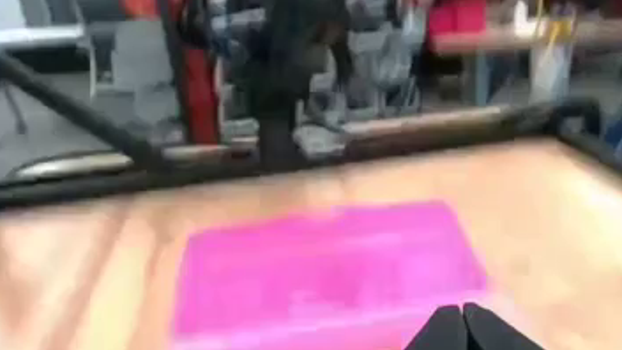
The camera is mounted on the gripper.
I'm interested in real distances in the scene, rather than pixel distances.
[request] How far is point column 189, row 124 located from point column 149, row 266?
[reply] About 208.1 cm.
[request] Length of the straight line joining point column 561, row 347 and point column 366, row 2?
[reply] About 36.9 cm.
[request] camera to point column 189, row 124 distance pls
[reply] About 257.8 cm.
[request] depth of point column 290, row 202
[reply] About 64.3 cm.
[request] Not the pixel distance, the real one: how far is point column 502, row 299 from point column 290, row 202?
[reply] About 31.8 cm.
